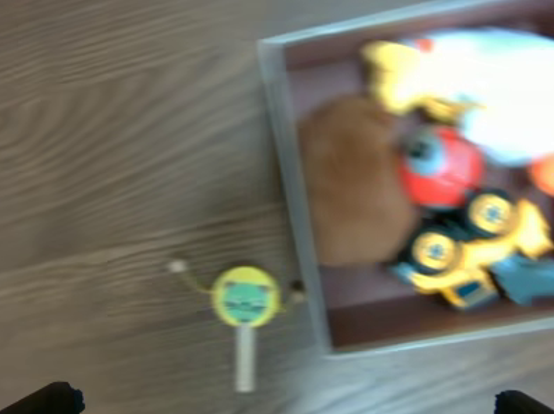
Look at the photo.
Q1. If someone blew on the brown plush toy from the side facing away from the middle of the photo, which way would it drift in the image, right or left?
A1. Left

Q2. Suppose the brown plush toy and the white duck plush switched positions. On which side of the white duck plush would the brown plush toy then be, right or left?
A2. Right

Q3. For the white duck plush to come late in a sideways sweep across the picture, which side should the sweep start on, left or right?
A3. Left

